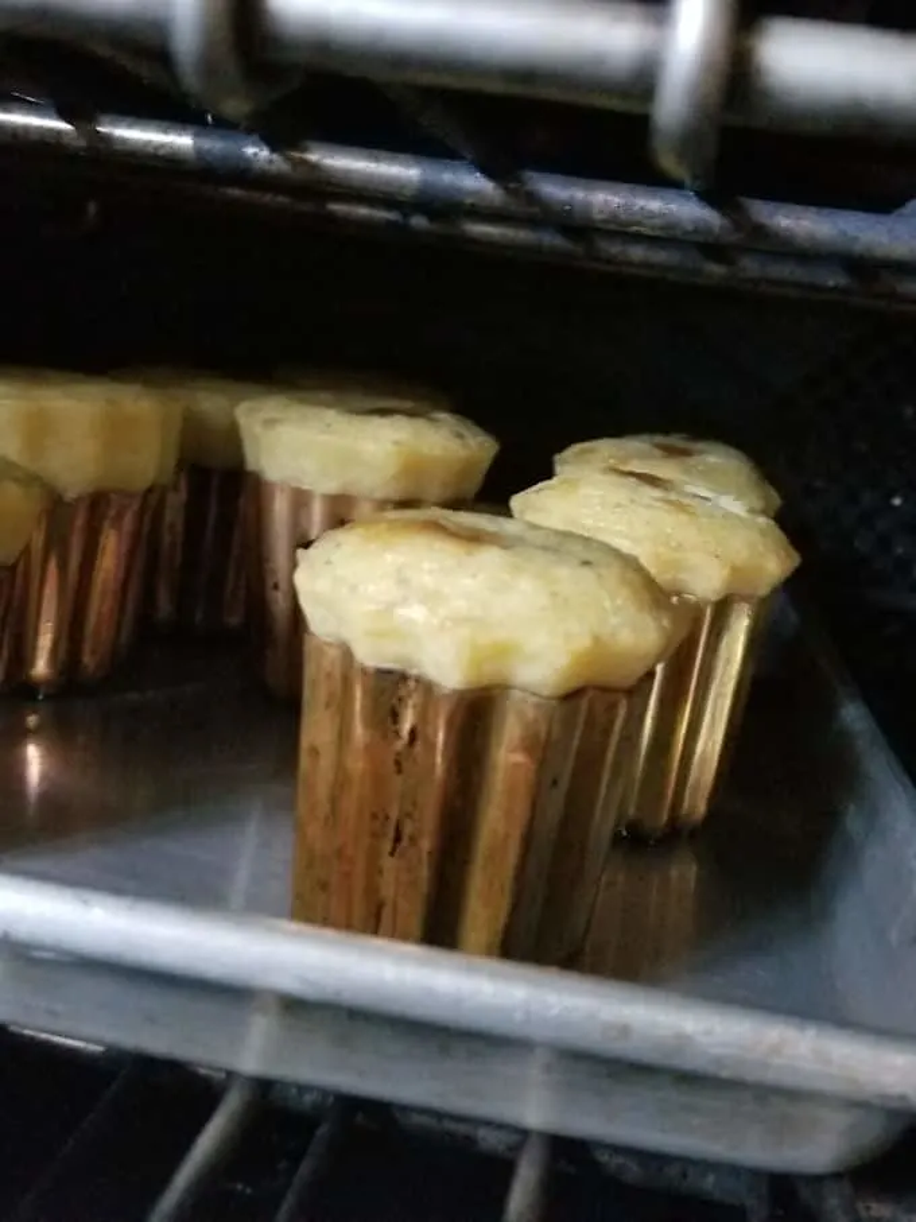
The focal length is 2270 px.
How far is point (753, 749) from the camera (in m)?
0.457
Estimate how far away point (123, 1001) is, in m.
0.316
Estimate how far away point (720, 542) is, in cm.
39.5
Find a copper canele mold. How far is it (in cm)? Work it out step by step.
Location: (449, 809)
Endpoints: (301, 763), (602, 854)
Span in pixels = sqrt((602 - 301)^2 + (854 - 763)^2) = 314 px
Actual span ≈ 4.9 cm
Depth = focal length * actual span / span in pixels = 2270 * 4.9 / 314 = 35.4 cm
